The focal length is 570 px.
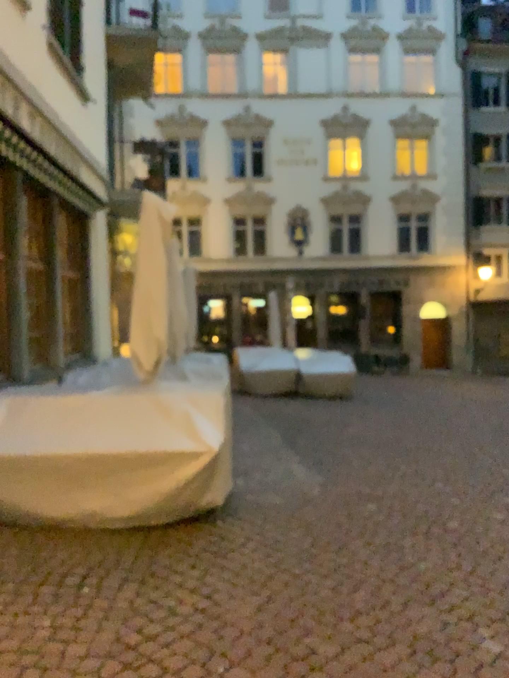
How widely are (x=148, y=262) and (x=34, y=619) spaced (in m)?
2.51

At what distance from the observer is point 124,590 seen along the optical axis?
9.88 feet

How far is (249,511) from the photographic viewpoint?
4.32 m

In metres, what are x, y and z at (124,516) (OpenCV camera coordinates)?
(-0.86, 1.23, 3.82)

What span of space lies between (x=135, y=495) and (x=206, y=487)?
0.49 metres

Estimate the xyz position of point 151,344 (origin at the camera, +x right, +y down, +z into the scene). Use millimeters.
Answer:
(-783, 98, 4391)

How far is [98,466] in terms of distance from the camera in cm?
383

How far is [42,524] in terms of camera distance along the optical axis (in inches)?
152

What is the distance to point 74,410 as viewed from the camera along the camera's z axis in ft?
13.3

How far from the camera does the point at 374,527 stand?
13.5ft

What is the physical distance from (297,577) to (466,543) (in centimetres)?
137

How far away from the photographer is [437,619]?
2.85m

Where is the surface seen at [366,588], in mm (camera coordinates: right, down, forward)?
(620, 1416, 3164)

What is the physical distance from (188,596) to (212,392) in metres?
1.59

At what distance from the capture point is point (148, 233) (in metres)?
4.32

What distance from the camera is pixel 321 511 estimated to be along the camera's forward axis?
4402mm
